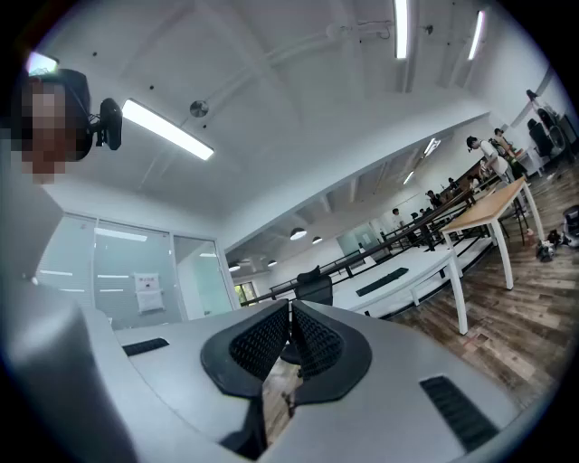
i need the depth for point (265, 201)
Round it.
Maybe 239 cm.
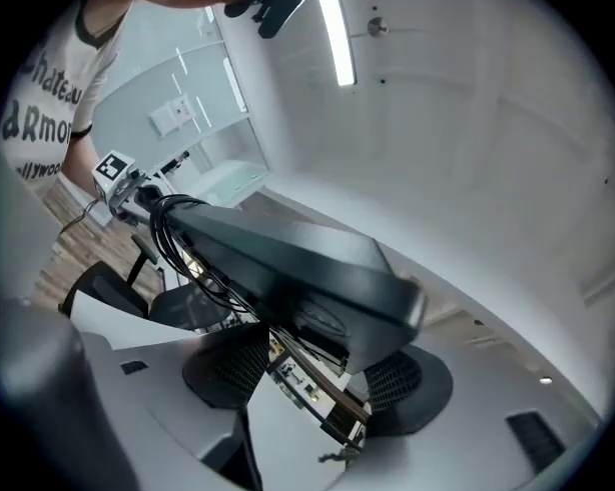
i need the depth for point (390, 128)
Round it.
Maybe 163 cm.
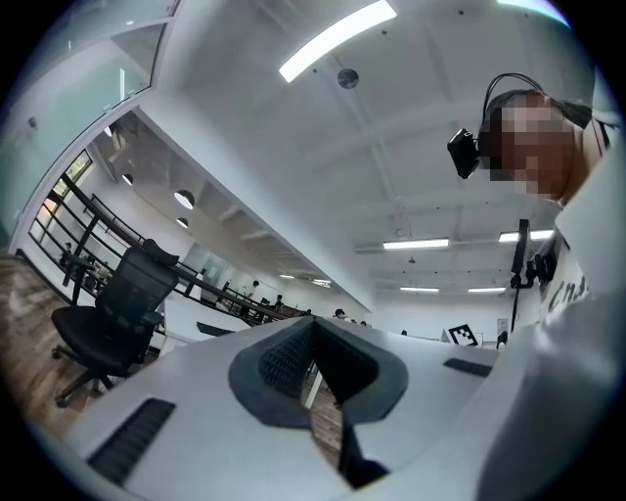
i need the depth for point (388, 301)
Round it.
Maybe 519 cm.
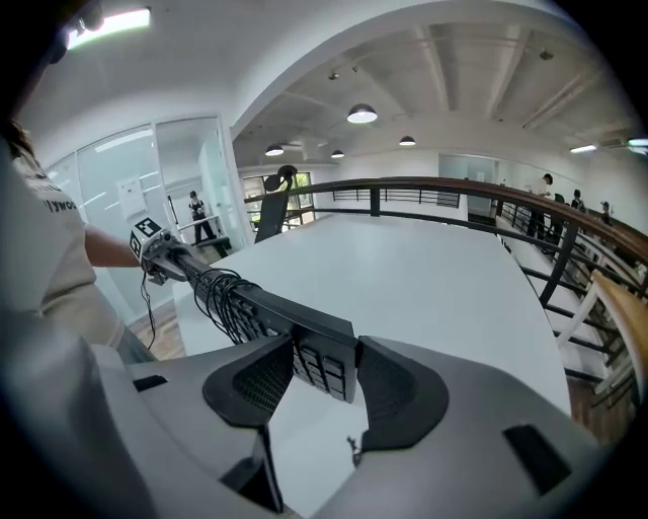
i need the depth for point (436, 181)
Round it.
Maybe 68 cm.
